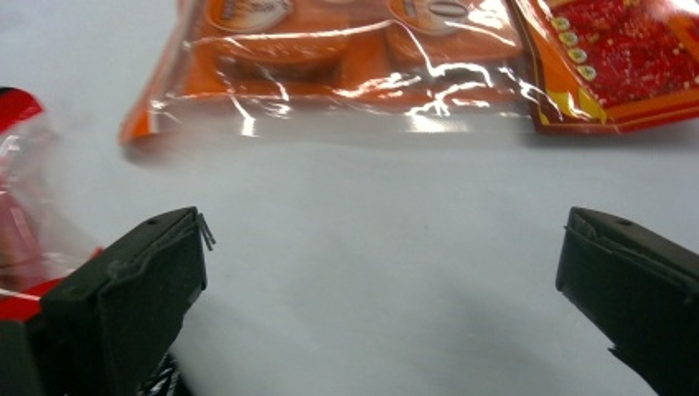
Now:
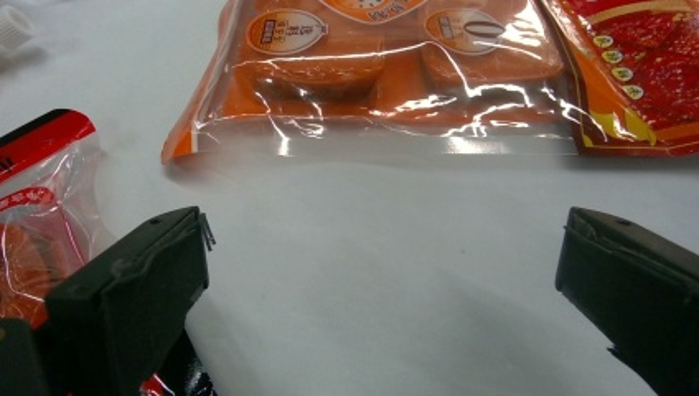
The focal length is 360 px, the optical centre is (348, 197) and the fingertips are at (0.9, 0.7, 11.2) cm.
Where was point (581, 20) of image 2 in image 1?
[541, 3]
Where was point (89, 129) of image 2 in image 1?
[37, 109]
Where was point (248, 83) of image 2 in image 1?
[208, 61]
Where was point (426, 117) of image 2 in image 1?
[390, 97]
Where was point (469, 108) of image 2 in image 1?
[432, 87]
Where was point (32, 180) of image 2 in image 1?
out of view
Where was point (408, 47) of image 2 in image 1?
[370, 25]
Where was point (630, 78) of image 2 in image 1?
[584, 59]
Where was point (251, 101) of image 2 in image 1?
[212, 80]
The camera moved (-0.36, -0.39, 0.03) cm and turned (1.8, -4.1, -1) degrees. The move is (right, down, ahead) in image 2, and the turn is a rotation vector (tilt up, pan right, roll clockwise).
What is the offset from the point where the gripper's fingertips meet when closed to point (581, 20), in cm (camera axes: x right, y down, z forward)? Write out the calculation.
Same point in image 1: (541, 3)
Lens distortion: small
Corrected for the turn = (541, 3) rotated by (-1.8, 4.1, 1) degrees = (575, 13)
Shift in y = 13 - 20 = -7 px, too small to triangulate
Depth ~ 18.1 cm
Right of the camera ~ 11.9 cm
Down from the camera ~ -9.0 cm
Offset = (right, down, depth) - fingertips = (11.9, -9.0, 18.1) - (0.9, 0.7, 11.2) = (11.0, -9.7, 6.9) cm
Would the fingertips close on that exact spot? no
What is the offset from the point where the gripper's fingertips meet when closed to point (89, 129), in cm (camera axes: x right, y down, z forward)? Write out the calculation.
Same point in image 1: (37, 109)
Lens distortion: small
Corrected for the turn = (37, 109) rotated by (-1.8, 4.1, 1) degrees = (83, 121)
Shift in y = 121 - 129 = -8 px, too small to triangulate
Depth ~ 16.6 cm
Right of the camera ~ -12.1 cm
Down from the camera ~ -3.2 cm
Offset = (right, down, depth) - fingertips = (-12.1, -3.2, 16.6) - (0.9, 0.7, 11.2) = (-13.0, -3.9, 5.4) cm
Would the fingertips close on that exact spot? no
